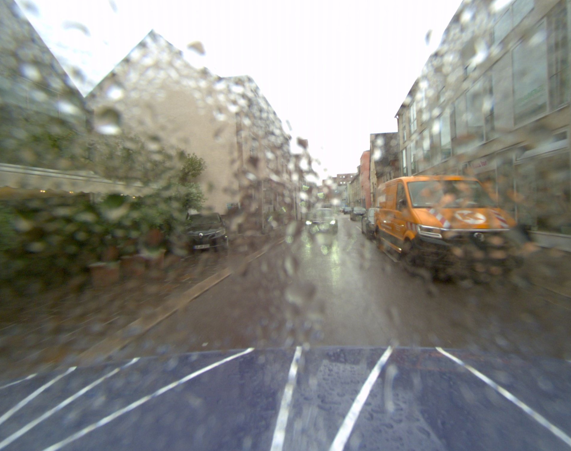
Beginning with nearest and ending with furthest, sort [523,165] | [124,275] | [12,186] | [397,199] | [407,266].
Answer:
[12,186] → [407,266] → [124,275] → [397,199] → [523,165]

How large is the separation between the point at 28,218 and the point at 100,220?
5598mm

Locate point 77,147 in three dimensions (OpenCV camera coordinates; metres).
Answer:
(-6.76, -2.56, 9.17)

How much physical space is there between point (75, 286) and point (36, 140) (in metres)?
4.96

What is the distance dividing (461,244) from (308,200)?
36.0 m

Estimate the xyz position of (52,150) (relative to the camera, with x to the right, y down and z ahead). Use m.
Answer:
(-7.00, -2.29, 8.51)

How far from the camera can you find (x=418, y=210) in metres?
5.70

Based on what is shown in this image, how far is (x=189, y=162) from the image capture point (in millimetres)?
12861

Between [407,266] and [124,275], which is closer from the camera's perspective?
[407,266]

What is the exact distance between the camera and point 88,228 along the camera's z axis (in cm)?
524

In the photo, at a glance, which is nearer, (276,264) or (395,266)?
(395,266)

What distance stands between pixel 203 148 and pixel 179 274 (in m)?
8.92

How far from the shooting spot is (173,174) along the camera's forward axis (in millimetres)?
12751

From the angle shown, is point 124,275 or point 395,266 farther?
point 395,266

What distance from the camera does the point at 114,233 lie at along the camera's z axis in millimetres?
5581

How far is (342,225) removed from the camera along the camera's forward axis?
77.6ft

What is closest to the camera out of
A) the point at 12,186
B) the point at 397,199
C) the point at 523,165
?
the point at 12,186

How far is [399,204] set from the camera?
596 cm

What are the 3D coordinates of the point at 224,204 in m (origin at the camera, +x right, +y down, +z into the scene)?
(-3.09, -1.12, 14.14)

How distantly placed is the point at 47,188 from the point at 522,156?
12.1 metres

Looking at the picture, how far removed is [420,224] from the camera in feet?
17.8

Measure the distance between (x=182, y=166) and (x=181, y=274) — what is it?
775cm

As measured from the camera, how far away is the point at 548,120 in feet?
21.8
